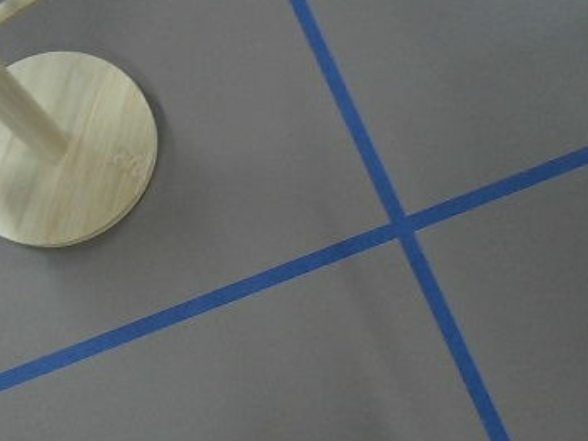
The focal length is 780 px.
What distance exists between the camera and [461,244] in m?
0.452

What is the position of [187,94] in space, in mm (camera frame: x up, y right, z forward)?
(79, -67, 487)

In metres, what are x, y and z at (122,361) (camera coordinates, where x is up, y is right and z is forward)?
(-0.081, -0.098, 0.443)

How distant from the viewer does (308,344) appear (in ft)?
1.445

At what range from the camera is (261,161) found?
0.472 meters

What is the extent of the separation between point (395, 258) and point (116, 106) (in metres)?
0.192

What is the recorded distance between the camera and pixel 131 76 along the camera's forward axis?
0.492 metres

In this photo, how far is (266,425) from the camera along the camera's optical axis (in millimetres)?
430

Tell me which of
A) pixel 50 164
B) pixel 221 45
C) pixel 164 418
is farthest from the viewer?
pixel 221 45

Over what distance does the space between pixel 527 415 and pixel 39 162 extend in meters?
0.316

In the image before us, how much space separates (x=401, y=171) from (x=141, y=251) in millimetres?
163

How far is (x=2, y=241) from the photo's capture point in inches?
18.34

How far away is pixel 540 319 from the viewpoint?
1.437ft

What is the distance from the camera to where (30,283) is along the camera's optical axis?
18.04 inches

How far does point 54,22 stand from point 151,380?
0.242 m

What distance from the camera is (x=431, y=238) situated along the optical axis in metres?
0.454

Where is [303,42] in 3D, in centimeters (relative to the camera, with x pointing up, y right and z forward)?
(11.3, 0.6, 49.2)

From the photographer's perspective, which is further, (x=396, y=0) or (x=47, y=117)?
(x=396, y=0)

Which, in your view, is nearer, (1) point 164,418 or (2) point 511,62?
(1) point 164,418

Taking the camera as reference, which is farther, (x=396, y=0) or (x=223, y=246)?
(x=396, y=0)

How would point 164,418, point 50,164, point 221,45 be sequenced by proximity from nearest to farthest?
point 164,418 < point 50,164 < point 221,45

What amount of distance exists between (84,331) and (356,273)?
16.2cm

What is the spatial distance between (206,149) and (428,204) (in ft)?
0.454
